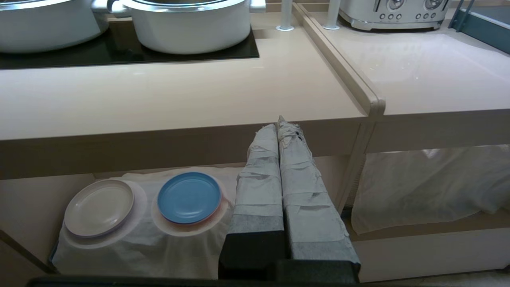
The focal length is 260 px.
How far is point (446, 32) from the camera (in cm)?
75.8
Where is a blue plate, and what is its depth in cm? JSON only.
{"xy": [190, 192], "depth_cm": 80.5}
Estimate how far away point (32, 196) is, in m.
0.662
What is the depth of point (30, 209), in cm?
65.4
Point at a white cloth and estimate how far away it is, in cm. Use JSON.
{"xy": [427, 185], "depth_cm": 76.8}
